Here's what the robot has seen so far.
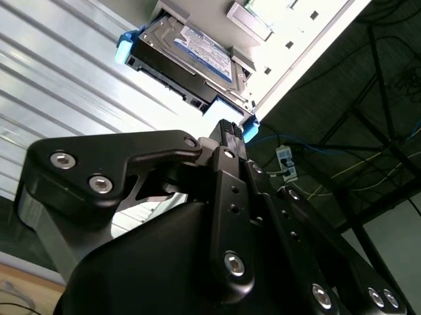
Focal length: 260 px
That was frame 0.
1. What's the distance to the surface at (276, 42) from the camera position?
30.9 centimetres
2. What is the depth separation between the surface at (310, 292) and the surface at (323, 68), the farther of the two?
105.4 centimetres
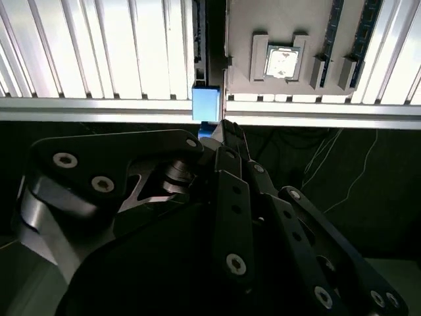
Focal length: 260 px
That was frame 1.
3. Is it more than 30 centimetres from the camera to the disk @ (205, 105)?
no
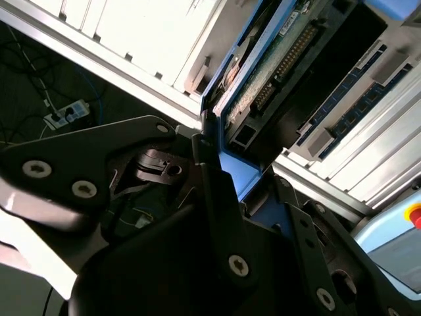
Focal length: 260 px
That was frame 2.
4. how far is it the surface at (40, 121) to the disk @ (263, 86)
142.2 centimetres
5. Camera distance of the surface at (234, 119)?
13.8 centimetres
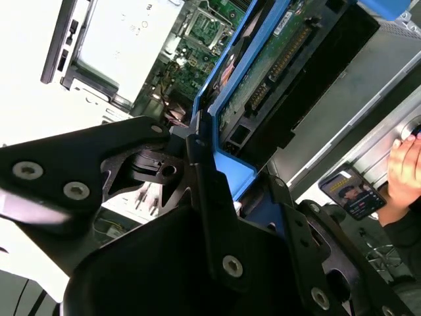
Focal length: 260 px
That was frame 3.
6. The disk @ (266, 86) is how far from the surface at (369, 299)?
9.0 centimetres
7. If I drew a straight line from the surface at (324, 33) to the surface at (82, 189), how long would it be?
10.3 centimetres
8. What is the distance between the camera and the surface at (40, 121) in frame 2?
125.2 centimetres
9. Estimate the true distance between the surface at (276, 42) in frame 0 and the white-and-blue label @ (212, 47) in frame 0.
8.7 centimetres
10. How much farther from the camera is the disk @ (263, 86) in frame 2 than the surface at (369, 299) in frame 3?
3.5 centimetres
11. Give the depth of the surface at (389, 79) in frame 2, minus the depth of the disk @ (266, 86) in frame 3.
15.9 centimetres
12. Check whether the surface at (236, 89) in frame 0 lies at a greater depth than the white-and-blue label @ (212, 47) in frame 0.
no
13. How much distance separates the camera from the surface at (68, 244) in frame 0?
6.6 centimetres
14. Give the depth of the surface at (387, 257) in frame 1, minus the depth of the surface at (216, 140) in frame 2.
171.1 centimetres
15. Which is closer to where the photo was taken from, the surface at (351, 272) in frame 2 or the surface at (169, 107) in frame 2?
the surface at (351, 272) in frame 2
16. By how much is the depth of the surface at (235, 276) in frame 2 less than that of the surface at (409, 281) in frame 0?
113.8 centimetres
